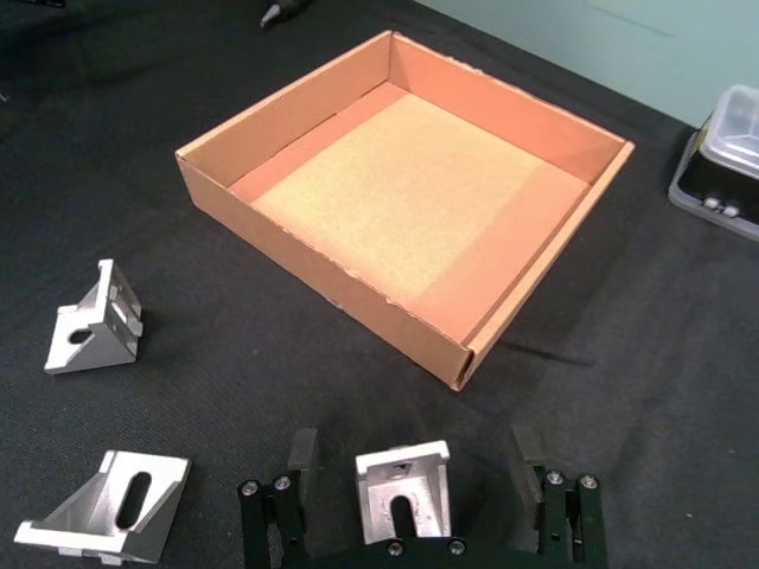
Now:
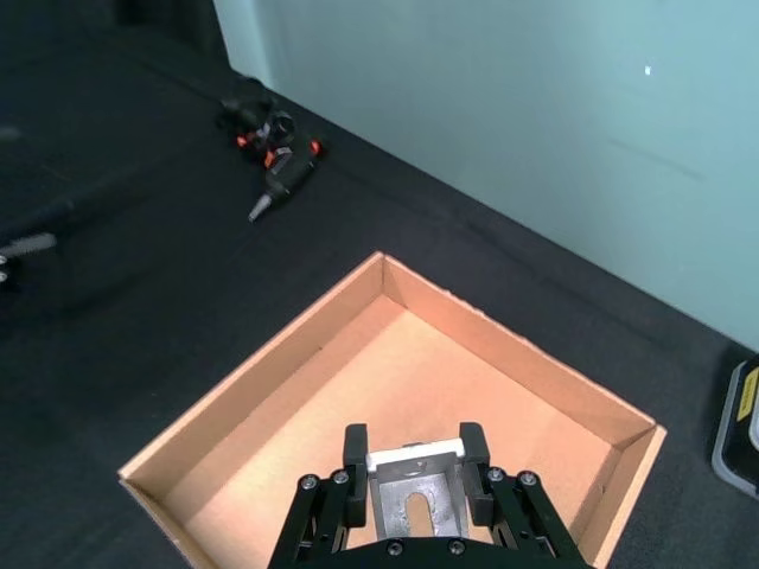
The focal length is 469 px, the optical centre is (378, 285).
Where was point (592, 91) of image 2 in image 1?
out of view
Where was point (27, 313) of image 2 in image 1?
[56, 83]
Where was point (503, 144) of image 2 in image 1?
[486, 22]
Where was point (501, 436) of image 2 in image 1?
[496, 174]
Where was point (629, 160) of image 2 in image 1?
[604, 27]
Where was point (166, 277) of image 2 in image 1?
[186, 65]
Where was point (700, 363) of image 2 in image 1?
[661, 138]
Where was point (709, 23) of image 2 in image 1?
out of view
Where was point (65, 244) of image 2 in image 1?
[83, 37]
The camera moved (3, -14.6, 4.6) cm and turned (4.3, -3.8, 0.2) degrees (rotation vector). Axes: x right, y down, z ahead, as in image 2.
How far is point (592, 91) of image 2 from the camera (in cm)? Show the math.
In image 1: out of view, so can't triangulate
Estimated depth ≈ 56.4 cm
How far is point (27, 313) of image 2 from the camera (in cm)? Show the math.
In image 1: (56, 83)
Lens distortion: small
With the camera's turn undone = (56, 83) rotated by (-4.3, 3.8, -0.2) degrees = (107, 132)
Disparity in y = 132 - 313 = -181 px
Pixels from centre = 132 - 285 = -153 px
Depth = (focal length · move down - pixels from centre · move ahead) / disparity = (469 · (-14.6) - (-153) · 4.6) / (-181) = (-6847.4 - (-703.8)) / (-181) = -6143.6 / (-181) = 33.9 cm
